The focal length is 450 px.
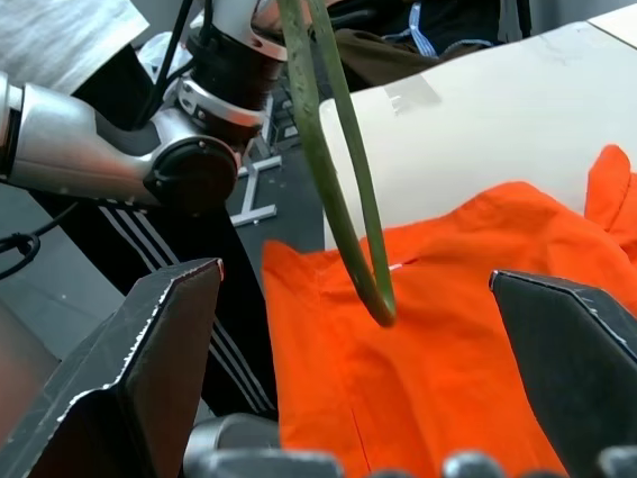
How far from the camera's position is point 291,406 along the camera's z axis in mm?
278

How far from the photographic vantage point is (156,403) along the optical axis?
65 mm

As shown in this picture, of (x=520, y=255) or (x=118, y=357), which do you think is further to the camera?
(x=520, y=255)

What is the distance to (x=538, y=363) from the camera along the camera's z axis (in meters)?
0.084

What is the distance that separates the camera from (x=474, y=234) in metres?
0.344

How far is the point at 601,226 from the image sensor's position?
1.014 ft

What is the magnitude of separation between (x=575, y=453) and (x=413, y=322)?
239 millimetres

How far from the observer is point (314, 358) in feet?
1.012

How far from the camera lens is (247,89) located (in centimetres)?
30.9

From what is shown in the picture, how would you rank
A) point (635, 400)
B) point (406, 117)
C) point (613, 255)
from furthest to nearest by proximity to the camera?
1. point (406, 117)
2. point (613, 255)
3. point (635, 400)

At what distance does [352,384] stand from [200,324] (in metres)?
0.219

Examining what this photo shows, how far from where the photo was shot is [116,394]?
57 mm

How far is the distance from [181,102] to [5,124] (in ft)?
0.355

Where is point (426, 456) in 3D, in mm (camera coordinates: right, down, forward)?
(59, 118, 238)

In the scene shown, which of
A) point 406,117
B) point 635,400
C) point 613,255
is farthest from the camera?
point 406,117

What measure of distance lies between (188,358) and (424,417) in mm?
211

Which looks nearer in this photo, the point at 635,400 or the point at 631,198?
the point at 635,400

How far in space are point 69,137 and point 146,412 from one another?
28.3 cm

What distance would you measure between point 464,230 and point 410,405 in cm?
16.1

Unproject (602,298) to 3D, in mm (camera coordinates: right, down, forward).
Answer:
(48, 10, 73)

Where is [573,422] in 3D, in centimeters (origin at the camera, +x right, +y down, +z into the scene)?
(4.3, 3.1, 7.3)

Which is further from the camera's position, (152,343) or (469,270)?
(469,270)

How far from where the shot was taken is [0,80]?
278 millimetres
